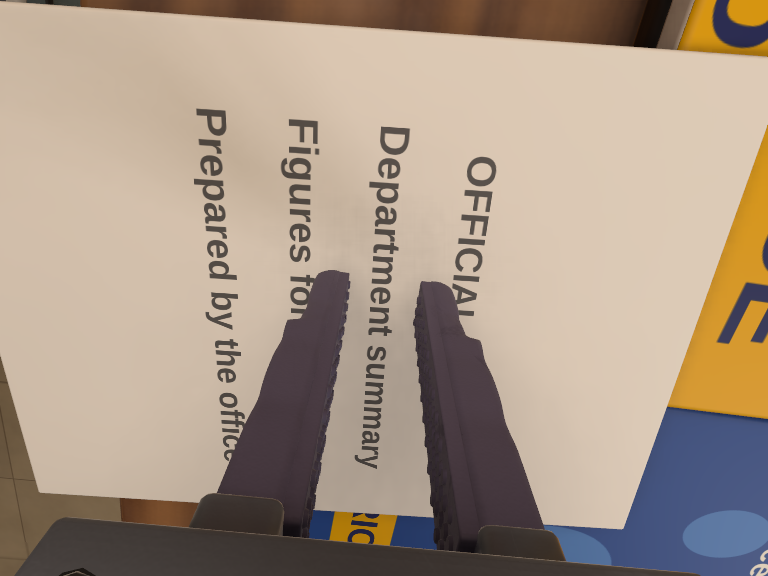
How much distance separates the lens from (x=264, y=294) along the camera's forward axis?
0.20m

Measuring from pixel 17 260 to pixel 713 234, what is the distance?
27.6 centimetres

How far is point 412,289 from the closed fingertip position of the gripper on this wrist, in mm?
32

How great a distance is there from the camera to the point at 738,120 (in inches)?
6.69

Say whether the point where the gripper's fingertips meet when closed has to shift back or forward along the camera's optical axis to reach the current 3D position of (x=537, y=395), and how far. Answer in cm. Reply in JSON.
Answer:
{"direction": "forward", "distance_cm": 4.8}

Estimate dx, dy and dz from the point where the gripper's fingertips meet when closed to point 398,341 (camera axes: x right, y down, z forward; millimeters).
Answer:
(7, 19, 39)

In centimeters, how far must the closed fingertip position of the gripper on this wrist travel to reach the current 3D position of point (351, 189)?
4.5

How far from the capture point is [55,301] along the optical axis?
202 mm

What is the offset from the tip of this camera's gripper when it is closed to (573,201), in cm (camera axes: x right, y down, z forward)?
(7.2, -3.6, 1.4)

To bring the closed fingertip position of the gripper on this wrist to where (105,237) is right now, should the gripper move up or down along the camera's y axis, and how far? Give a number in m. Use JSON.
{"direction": "up", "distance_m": 0.024}

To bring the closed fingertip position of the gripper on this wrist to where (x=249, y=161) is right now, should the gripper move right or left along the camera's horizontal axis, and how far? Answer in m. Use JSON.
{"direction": "left", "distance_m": 0.049}

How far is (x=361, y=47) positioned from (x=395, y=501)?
0.20 metres

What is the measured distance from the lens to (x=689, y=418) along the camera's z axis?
0.771ft

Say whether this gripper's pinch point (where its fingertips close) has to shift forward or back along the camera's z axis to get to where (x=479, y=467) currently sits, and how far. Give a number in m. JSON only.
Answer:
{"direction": "back", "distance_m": 0.082}

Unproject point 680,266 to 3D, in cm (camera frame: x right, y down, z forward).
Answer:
(11.8, -0.9, 19.1)

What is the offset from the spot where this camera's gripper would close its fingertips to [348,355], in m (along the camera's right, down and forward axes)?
(-0.015, 0.026, 0.042)

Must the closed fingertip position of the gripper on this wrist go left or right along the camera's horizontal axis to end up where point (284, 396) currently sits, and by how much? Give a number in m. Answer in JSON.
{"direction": "left", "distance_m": 0.020}

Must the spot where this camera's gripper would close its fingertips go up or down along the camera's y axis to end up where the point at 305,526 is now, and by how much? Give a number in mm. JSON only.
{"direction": "down", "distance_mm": 34}

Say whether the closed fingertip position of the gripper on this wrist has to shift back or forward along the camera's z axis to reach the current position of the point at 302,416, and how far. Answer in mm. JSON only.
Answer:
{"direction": "back", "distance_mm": 75}

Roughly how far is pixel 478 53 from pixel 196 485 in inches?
9.11
